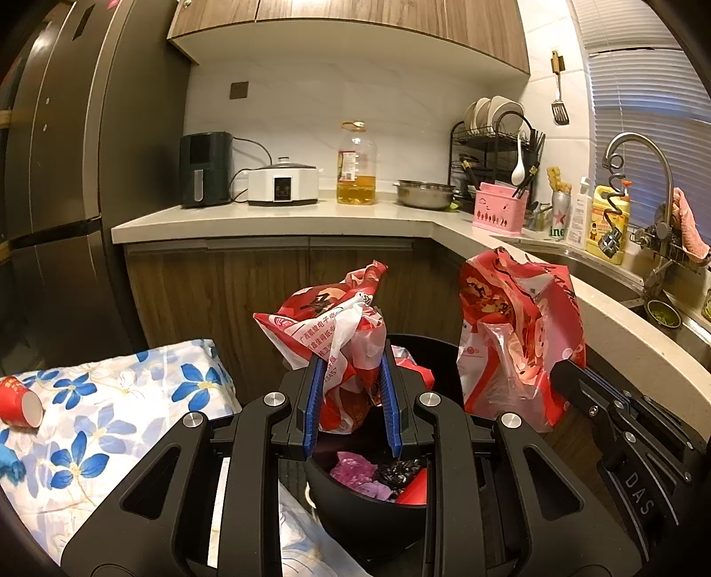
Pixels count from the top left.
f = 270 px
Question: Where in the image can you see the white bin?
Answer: Can't see any white bin.

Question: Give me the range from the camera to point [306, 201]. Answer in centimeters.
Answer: 95.2

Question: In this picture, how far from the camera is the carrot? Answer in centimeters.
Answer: No carrot visible.

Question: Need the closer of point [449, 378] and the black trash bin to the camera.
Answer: black trash bin

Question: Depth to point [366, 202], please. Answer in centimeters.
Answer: 101.3

